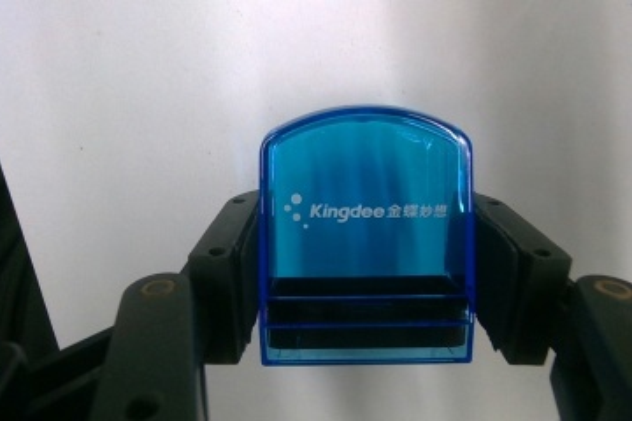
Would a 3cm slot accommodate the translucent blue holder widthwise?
No.
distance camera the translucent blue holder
About 8.4cm.
